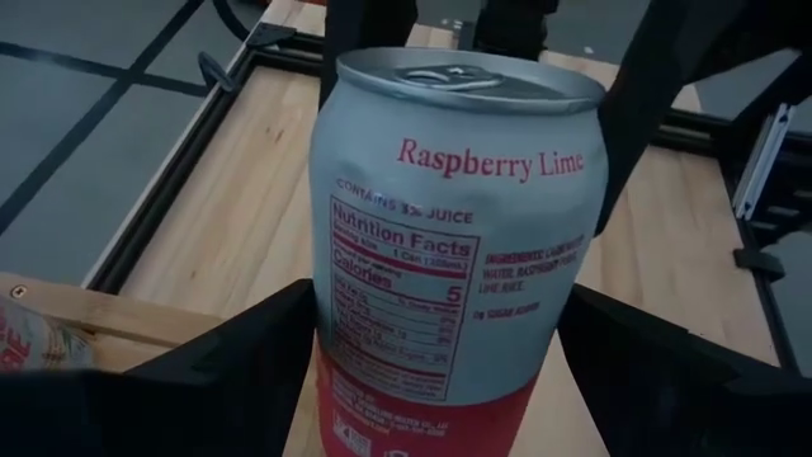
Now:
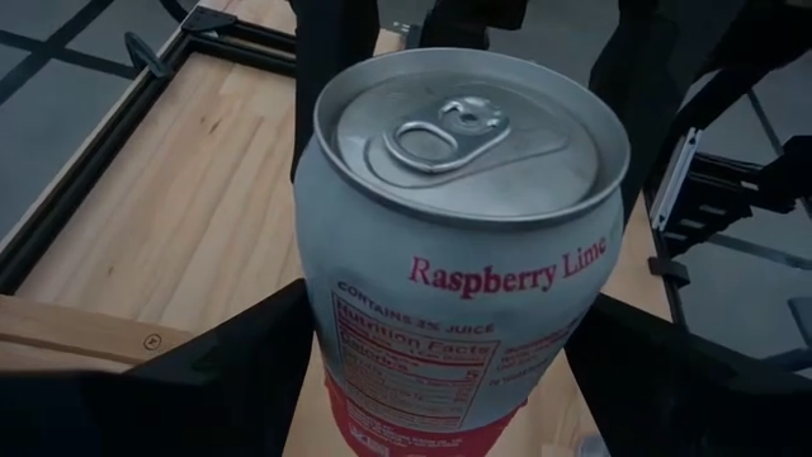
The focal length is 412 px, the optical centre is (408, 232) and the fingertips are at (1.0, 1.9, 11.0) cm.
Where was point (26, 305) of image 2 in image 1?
[128, 303]
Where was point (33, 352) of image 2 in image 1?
[133, 345]
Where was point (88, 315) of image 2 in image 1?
[175, 312]
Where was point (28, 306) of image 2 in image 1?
[130, 304]
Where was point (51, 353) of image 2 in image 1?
[145, 346]
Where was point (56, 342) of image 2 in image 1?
[149, 336]
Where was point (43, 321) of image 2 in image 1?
[140, 318]
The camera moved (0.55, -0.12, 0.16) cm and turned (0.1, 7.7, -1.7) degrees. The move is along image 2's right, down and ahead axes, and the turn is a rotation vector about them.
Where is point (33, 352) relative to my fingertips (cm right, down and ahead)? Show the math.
Same point in image 1: (133, 345)
Lens distortion: small
Corrected for the turn = (133, 345) rotated by (-0.1, -7.7, 1.7) degrees = (41, 348)
Disparity in x = 41 - 33 = 8 px, too small to triangulate
Depth by eye ~ 21.4 cm
Right of the camera ~ -19.7 cm
Down from the camera ~ 6.3 cm
Offset = (right, down, depth) - fingertips = (-19.7, 6.3, 21.4) - (1.0, 1.9, 11.0) = (-20.7, 4.4, 10.4) cm
Between the fingers? no
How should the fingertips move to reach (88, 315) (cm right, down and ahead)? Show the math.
Same point in image 1: (175, 312)
Lens distortion: small, but the point shifts too little to triangulate reliably
Depth by eye ~ 22.8 cm
Right of the camera ~ -18.0 cm
Down from the camera ~ 4.7 cm
Offset = (right, down, depth) - fingertips = (-18.0, 4.7, 22.8) - (1.0, 1.9, 11.0) = (-19.0, 2.8, 11.8) cm
Between the fingers? no
